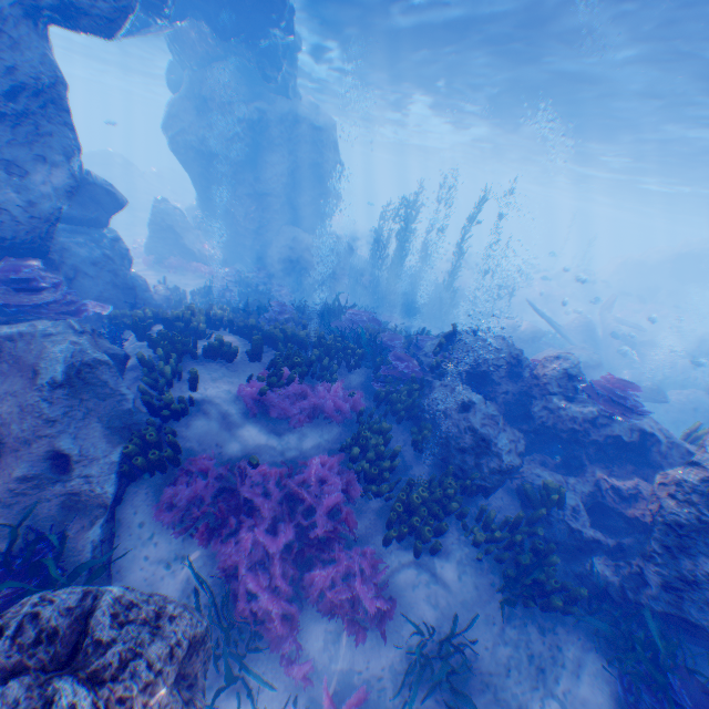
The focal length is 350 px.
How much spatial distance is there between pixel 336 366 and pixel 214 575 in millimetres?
5094

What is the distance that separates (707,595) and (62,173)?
49.5ft

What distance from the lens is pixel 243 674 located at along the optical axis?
5.14 metres

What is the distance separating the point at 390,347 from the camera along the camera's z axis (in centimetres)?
1101

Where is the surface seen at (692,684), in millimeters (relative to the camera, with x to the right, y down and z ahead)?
(4744, 4619, 4969)

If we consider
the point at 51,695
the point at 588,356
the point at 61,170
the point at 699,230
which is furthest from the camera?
the point at 699,230

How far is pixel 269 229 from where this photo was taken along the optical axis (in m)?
21.7

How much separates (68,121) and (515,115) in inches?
955

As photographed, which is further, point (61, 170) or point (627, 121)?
point (627, 121)

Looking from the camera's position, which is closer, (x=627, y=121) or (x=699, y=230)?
(x=627, y=121)

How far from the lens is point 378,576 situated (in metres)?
6.10

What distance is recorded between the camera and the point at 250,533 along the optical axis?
5797 millimetres

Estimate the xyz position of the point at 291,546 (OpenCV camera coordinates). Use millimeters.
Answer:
(-1115, 3423, 6312)

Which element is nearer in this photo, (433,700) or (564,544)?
(433,700)

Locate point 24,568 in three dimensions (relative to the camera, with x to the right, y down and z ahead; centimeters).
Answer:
(-416, 271, 448)

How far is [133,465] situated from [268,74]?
18.3 meters

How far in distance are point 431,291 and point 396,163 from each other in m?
50.4

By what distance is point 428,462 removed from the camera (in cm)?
821

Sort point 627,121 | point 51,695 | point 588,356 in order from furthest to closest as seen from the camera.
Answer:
point 627,121
point 588,356
point 51,695

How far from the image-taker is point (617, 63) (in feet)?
45.2

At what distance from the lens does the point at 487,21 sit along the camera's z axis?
13031mm

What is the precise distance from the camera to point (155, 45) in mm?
26484

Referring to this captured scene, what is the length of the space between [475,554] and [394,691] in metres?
2.55
